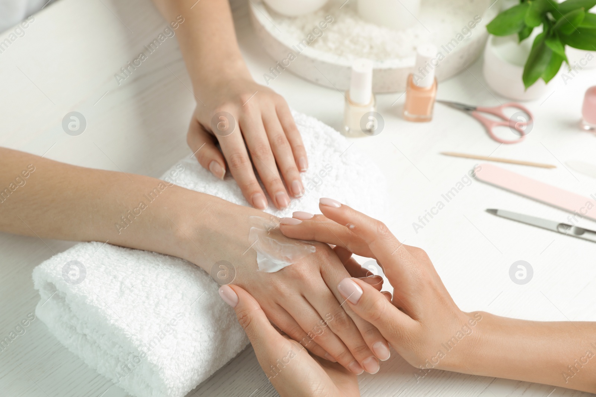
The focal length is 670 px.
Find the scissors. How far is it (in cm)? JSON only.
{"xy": [499, 114], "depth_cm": 58.5}
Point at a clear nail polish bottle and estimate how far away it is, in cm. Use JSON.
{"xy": [359, 99], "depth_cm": 55.3}
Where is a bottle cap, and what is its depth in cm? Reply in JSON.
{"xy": [361, 81], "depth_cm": 54.0}
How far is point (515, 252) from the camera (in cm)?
50.7
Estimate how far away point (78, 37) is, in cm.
58.6
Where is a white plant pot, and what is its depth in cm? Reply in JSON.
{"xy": [509, 68], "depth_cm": 58.1}
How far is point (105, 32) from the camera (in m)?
0.600
